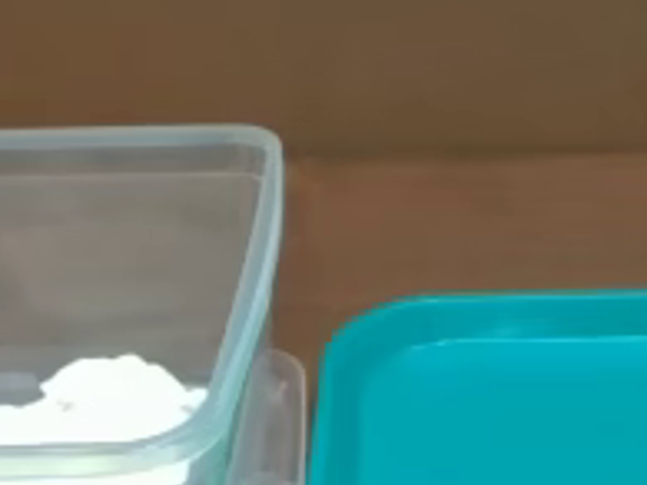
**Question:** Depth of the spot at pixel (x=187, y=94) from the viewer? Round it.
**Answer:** Maybe 62 centimeters.

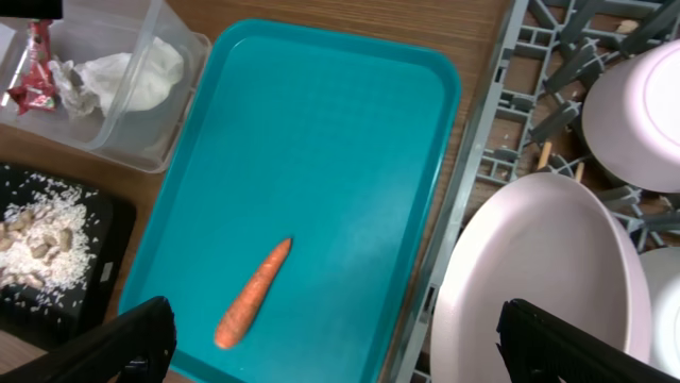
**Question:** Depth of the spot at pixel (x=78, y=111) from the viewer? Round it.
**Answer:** Maybe 42 centimeters.

